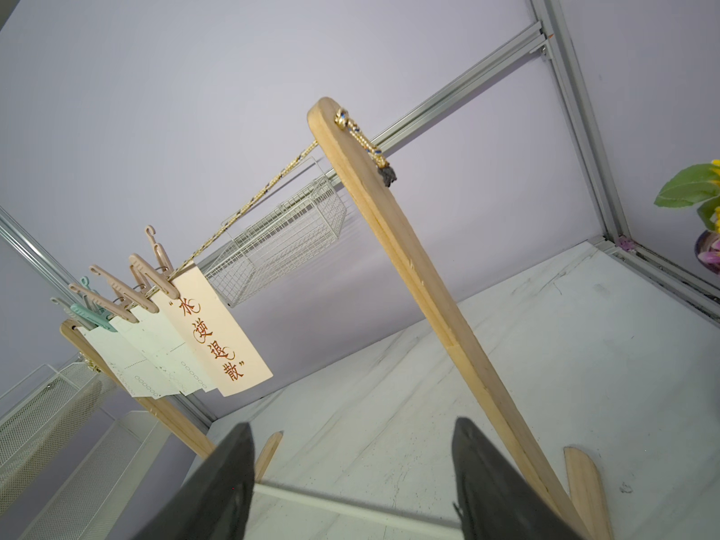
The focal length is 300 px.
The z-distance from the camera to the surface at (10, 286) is 68.3 cm.
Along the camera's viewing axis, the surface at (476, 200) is 64.5 cm out.
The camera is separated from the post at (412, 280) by 20.1 cm.
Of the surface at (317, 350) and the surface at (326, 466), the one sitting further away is the surface at (317, 350).
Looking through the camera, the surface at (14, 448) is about 57.0 cm away.
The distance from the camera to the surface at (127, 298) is 36.6 cm.
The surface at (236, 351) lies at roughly 32.5 cm from the camera.
